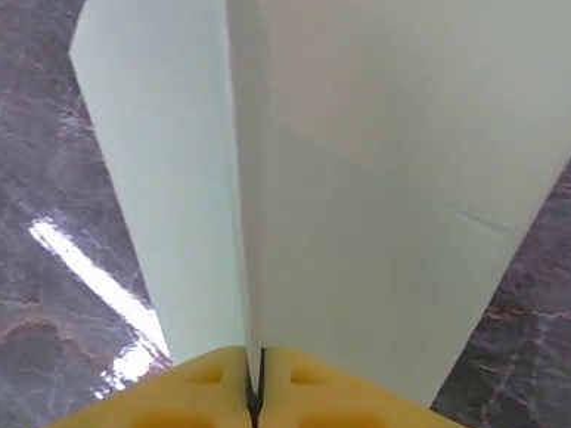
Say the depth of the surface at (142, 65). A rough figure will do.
~0.11 m
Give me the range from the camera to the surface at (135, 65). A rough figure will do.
~0.11 m
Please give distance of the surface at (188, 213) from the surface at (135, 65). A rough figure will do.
~0.03 m
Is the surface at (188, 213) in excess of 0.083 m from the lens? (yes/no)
Yes
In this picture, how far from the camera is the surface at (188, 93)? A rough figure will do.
~0.11 m
